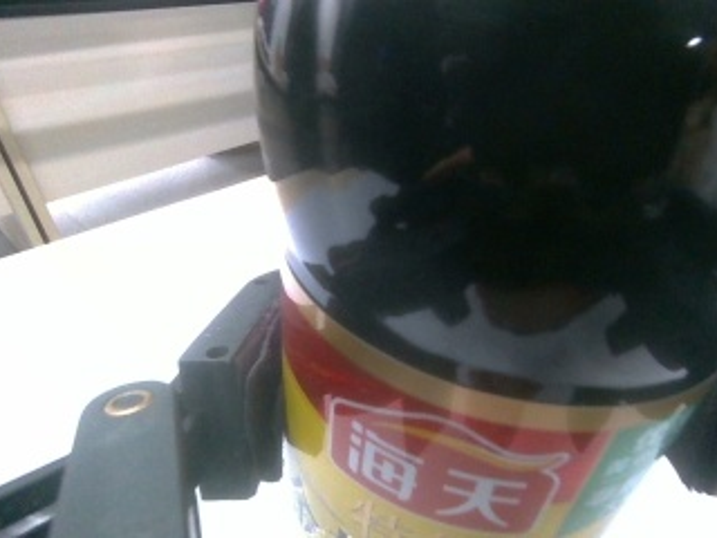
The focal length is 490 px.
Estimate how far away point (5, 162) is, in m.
1.10
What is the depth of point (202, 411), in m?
0.07
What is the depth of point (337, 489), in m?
0.07
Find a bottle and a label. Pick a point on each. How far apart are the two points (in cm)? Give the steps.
Bottle: pixel (572, 178), depth ≈ 4.2 cm
Label: pixel (433, 458), depth ≈ 6.1 cm
Offset across the image ≈ 3.3 cm
Depth offset = 6.1 − 4.2 = 1.9 cm
Distance = √(offset across the image² + depth offset²) = √(3.3² + 1.9²) = 3.8 cm
